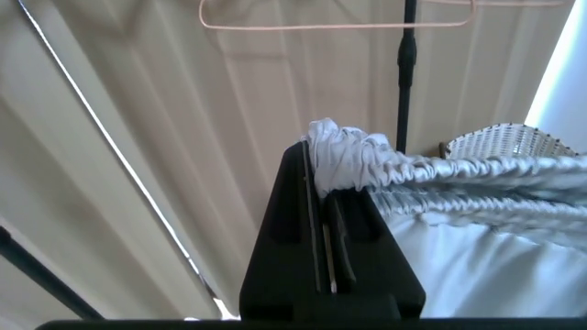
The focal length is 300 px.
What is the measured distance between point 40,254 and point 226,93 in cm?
54.3

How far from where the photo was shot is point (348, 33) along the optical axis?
0.71 meters

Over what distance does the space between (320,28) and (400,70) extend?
0.21 meters

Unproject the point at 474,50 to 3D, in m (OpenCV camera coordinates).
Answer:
(0.549, -0.333, 0.882)

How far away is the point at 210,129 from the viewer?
0.67m

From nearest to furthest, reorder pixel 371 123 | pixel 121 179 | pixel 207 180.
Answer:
pixel 121 179, pixel 207 180, pixel 371 123

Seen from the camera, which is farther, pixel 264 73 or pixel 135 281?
pixel 135 281

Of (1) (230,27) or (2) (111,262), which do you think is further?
(2) (111,262)

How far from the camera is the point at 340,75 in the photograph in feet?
2.54

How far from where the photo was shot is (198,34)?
0.56 m

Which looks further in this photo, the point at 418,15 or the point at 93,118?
the point at 418,15

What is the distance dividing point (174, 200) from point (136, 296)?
0.38 m

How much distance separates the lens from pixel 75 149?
60.0 cm

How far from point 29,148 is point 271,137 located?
0.49 meters

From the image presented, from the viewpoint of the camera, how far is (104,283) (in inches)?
31.29

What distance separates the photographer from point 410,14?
53.8cm

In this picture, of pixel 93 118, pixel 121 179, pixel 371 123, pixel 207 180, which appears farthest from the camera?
pixel 371 123

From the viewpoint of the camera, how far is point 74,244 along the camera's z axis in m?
0.70

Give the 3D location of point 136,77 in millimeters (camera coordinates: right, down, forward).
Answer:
(-301, -170, 594)

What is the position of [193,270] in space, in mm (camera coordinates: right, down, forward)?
(-280, 314, 879)

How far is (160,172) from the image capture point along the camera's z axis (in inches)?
26.90

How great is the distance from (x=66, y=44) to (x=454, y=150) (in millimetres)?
958

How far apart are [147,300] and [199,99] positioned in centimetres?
67.8
